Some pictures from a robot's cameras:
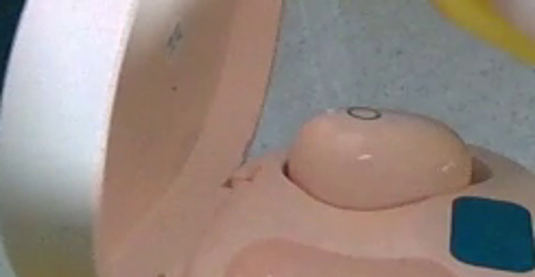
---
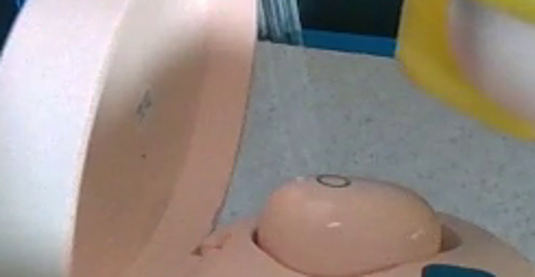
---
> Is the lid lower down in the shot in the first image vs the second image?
no
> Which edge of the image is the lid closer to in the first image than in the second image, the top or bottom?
top
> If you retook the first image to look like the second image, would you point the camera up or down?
up
